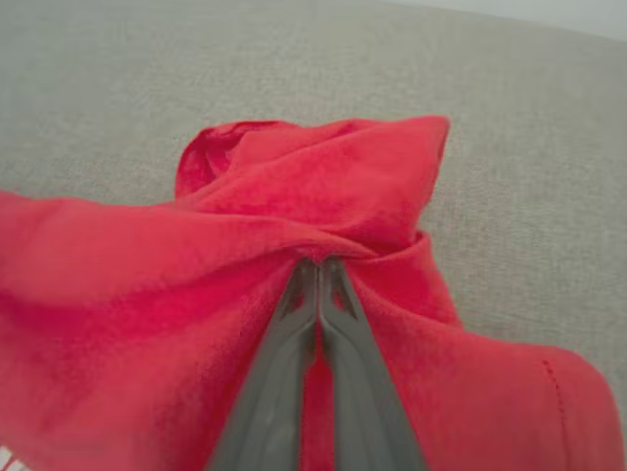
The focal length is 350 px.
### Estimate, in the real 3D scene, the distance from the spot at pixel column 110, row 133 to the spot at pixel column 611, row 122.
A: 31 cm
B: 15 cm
A

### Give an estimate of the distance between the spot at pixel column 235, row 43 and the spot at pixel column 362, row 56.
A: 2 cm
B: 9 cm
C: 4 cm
B

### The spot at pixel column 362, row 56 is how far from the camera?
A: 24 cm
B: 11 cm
A

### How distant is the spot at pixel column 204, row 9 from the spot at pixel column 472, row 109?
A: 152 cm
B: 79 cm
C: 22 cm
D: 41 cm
C

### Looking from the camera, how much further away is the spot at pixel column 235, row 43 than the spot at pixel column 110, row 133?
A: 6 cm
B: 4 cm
B

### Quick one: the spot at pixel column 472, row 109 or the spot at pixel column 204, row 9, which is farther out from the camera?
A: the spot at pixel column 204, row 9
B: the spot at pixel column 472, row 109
A

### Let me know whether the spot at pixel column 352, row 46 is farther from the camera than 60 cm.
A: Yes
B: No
B

